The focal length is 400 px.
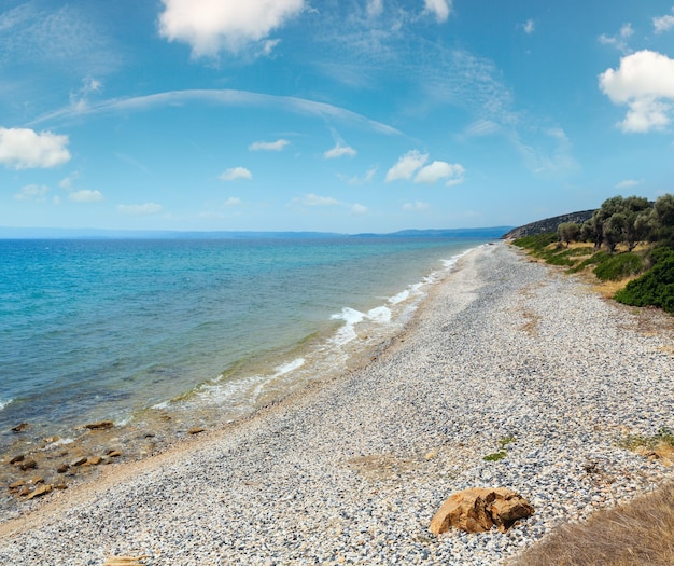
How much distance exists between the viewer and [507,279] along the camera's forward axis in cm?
4803

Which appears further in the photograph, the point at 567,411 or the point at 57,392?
the point at 57,392

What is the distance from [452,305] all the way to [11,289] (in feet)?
201

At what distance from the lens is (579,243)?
7119cm

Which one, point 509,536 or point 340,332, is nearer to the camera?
point 509,536

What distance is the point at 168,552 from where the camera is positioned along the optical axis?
8.96 m

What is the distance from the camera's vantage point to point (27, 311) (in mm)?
41688

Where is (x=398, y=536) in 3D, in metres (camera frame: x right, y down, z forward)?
(1.23, 5.01, 7.93)

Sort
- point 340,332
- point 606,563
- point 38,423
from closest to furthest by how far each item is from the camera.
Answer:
point 606,563, point 38,423, point 340,332

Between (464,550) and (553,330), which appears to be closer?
(464,550)

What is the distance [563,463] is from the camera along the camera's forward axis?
930 cm

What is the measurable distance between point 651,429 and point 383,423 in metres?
7.93

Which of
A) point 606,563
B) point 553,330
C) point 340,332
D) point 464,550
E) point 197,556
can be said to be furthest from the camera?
point 340,332

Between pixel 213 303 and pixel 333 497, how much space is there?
3890 cm

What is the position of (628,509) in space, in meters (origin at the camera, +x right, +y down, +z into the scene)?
(4.95, 3.84, 6.80)

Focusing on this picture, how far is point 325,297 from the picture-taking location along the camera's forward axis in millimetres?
49781

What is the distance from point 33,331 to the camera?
3338cm

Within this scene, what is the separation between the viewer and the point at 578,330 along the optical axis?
21531mm

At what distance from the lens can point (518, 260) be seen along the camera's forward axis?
231 ft

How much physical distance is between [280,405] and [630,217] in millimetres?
44167

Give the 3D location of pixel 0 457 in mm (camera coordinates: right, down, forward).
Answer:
(-13432, 6963, 15977)

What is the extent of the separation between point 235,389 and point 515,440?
1520 cm

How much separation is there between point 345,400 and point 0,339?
2936 cm
